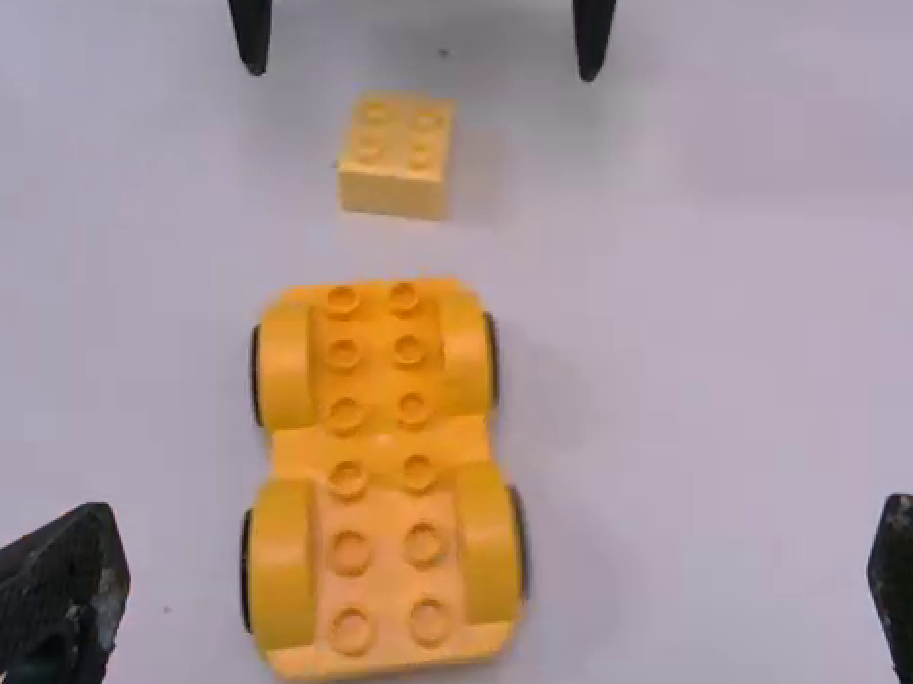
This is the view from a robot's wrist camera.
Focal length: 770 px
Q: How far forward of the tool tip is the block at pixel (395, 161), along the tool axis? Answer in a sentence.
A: The remaining forward travel before the fingers are even with the block at pixel (395, 161) is 15.4cm.
